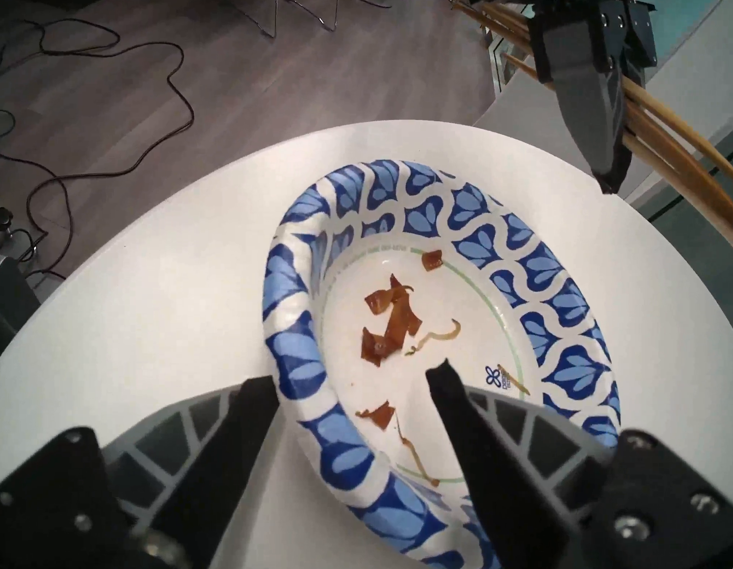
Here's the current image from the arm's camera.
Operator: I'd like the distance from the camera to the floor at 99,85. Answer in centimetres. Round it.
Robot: The floor at 99,85 sits about 114 centimetres away.
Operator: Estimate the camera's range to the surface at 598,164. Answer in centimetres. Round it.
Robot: Around 17 centimetres.
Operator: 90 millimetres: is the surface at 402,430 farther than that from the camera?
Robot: yes
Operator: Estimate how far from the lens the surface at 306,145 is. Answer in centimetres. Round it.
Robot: 22 centimetres from the camera.
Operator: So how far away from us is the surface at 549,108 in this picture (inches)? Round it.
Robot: Depth: 31 inches.
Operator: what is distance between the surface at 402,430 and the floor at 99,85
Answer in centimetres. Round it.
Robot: Close to 164 centimetres.
